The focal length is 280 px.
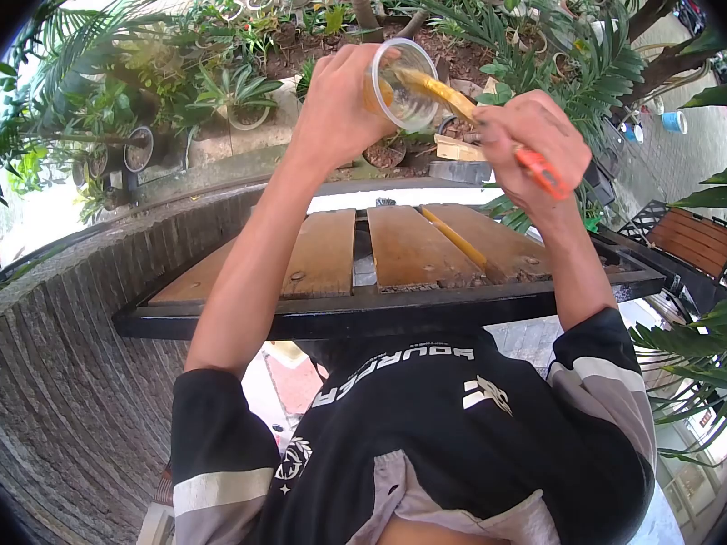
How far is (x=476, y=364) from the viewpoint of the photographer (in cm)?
26.0

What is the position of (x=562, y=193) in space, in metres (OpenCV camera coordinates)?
(0.118, -0.048, 0.131)

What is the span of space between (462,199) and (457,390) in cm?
80.2

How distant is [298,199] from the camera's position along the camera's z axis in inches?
8.64

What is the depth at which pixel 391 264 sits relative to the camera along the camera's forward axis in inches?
15.07

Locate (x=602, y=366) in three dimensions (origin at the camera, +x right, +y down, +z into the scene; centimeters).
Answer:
(22.5, 8.8, 17.9)

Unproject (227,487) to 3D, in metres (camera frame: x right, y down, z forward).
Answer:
(-0.107, 0.166, 0.149)

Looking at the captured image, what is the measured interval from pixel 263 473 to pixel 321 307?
7.09 inches

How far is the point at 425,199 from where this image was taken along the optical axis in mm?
930

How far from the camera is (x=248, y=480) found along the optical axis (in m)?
0.169

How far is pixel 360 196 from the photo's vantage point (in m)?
0.970

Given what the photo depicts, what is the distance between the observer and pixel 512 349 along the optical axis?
5.264 ft

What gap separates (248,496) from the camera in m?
0.155

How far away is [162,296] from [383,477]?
1.225ft

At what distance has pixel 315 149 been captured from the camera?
0.674 ft
